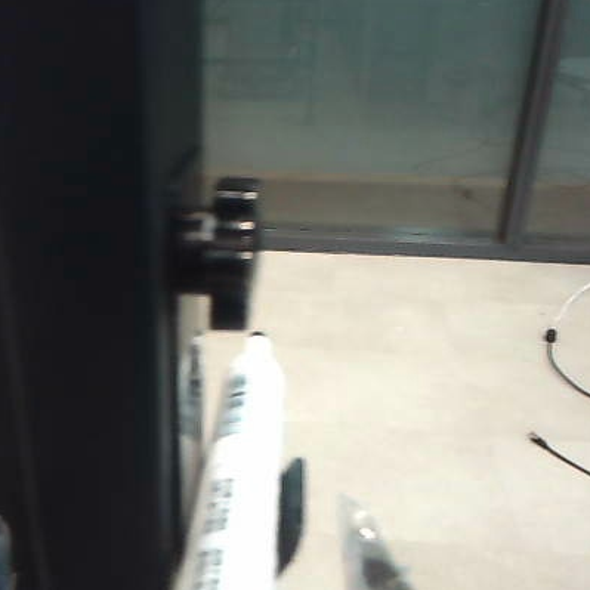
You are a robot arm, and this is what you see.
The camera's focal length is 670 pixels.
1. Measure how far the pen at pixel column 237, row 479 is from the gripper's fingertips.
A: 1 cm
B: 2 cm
B
